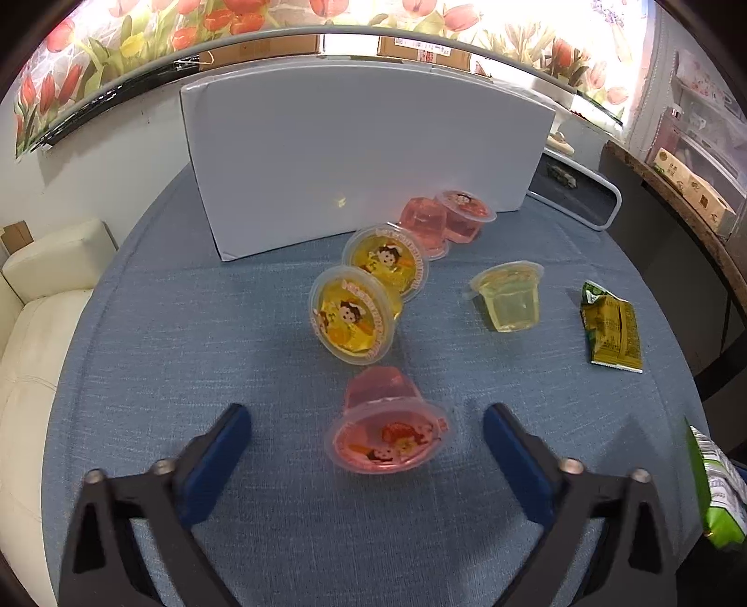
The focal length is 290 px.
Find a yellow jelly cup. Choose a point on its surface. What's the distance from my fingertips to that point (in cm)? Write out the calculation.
Where the fingertips would meet: at (368, 398), depth ≈ 13.1 cm
Yellow jelly cup: at (354, 313), depth ≈ 12.9 cm
Forward = object depth − fingertip depth = 12.9 − 13.1 = -0.2 cm
Right of the fingertips ≈ -0.6 cm
Down from the fingertips ≈ -3.9 cm
Straight-line distance = √(forward² + right² + down²) = √((-0.2)² + (-0.6)² + (-3.9)²) = 4.0 cm
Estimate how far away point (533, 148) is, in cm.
19.4
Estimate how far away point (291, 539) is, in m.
0.091
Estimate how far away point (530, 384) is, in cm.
14.2
